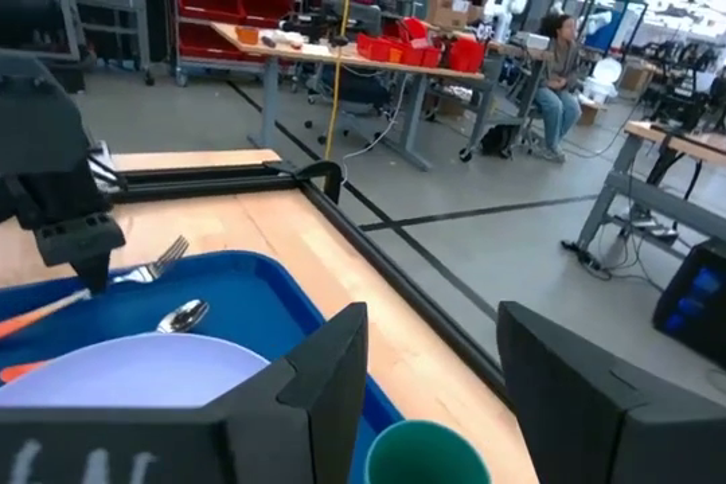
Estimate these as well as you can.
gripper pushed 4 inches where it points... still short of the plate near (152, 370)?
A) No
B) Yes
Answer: B)
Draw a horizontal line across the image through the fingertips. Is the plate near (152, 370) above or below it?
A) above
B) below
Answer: B)
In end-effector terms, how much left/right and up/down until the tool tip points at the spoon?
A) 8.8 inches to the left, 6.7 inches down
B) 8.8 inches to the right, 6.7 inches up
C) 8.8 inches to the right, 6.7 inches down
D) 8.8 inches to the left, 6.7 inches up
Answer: A)
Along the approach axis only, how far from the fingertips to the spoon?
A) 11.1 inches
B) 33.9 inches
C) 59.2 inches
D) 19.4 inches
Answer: A)
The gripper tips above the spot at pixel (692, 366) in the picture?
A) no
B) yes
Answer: B)
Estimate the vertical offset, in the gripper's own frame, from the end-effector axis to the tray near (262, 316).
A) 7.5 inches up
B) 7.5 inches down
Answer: B)
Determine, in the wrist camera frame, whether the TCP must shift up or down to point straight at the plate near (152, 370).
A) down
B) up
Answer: A)
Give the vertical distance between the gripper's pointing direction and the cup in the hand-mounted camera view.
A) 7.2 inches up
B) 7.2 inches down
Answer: B)
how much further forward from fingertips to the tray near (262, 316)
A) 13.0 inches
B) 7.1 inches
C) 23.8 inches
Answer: A)
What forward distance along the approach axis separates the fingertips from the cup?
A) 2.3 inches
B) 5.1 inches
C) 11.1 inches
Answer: B)
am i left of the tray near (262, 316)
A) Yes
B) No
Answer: B)
